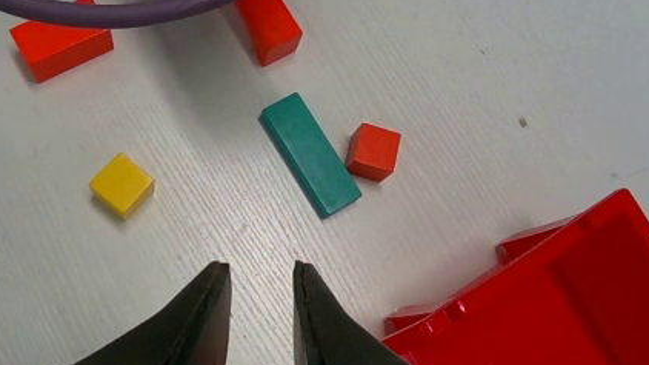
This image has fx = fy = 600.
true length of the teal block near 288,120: 7cm
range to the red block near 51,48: 33cm
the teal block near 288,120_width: 3cm
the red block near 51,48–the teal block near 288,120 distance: 14cm
